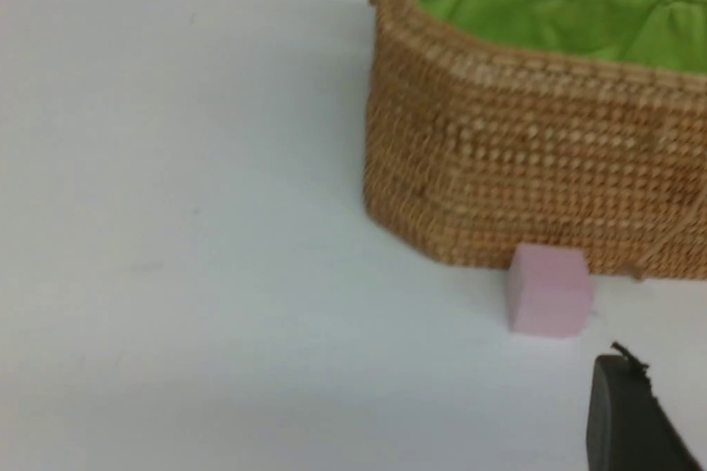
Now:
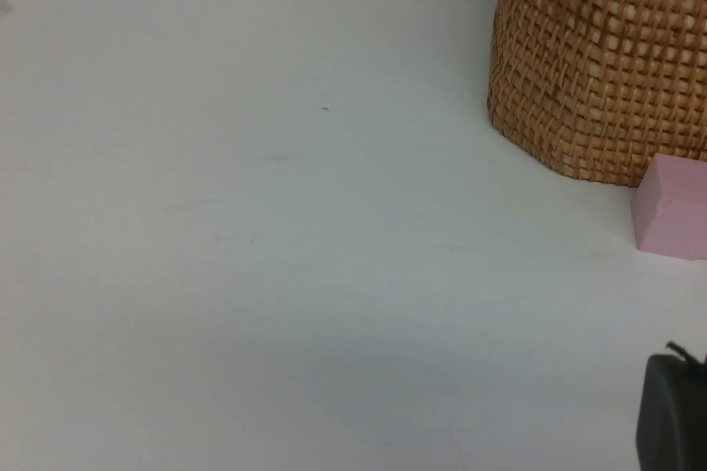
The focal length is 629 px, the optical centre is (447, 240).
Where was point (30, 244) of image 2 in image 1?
out of view
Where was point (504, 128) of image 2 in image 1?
[381, 219]
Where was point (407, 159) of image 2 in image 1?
[284, 260]
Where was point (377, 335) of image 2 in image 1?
[249, 461]
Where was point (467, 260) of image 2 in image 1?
[343, 365]
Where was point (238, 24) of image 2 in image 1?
[108, 122]
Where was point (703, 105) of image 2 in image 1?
[557, 197]
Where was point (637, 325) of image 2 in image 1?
[507, 416]
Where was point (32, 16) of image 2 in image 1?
out of view
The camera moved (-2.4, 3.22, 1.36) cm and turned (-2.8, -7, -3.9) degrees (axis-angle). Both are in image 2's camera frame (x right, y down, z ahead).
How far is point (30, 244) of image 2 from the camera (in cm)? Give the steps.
Same point in image 1: out of view, so can't triangulate
Estimated depth ≈ 25.3 cm
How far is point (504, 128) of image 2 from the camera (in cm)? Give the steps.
Same point in image 1: (381, 219)
Lens distortion: small
Without the rotation = (381, 219) rotated by (2.8, 7, 3.9) degrees = (461, 187)
Parallax in y = 187 - 128 = 59 px
Pixels from centre = 187 - 240 = -53 px
Depth = (focal length · move down - pixels from centre · move ahead) / parallax = (629 · 3.22 - (-53) · 1.36) / 59 = (2025.38 - (-72.08)) / 59 = 2097.46 / 59 = 35.6 cm
